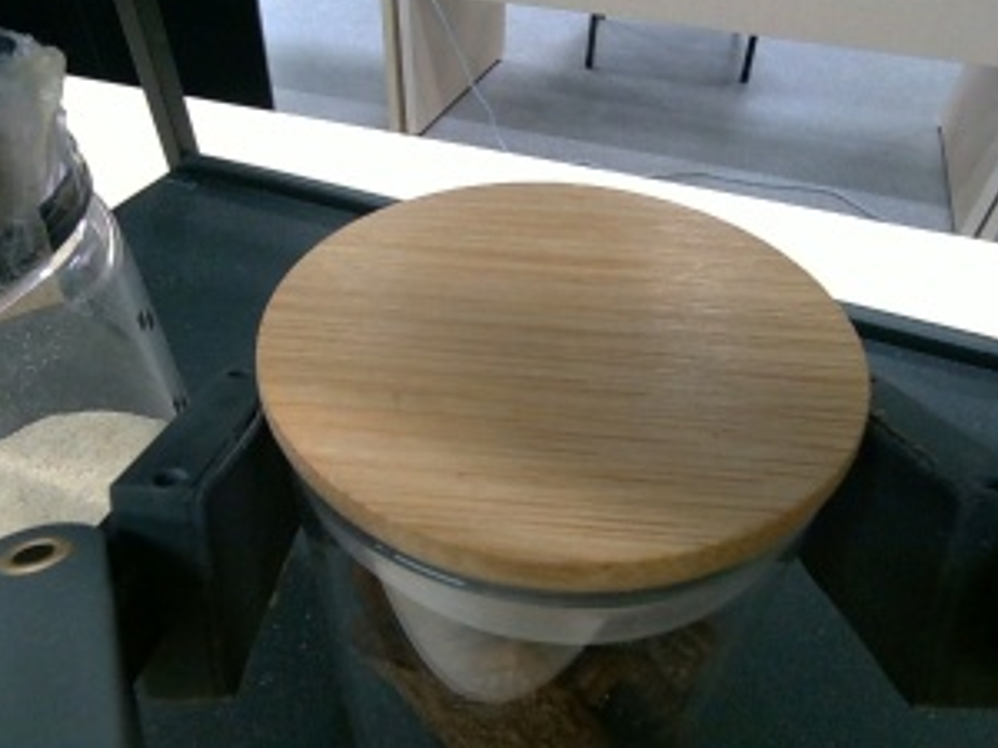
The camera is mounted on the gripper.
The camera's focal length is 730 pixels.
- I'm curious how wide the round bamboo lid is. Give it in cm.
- Approximately 5.7 centimetres
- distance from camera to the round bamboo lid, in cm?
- Approximately 6.8 centimetres
